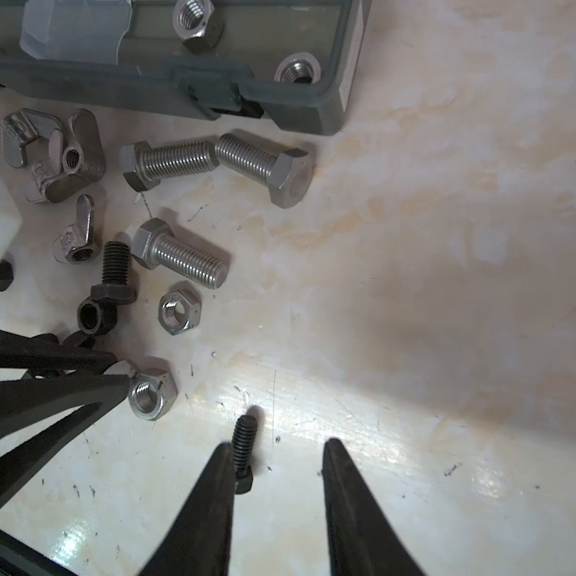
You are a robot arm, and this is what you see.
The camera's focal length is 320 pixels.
To help a person at the camera spot the black screw at (247, 425), should I tell them it's left or right of the shiny nut at (151, 397)?
=> right
If the black screw at (247, 425) shifted slightly right in the frame, would the horizontal distance between the black screw at (247, 425) and the shiny nut at (151, 397) shrink?
=> no
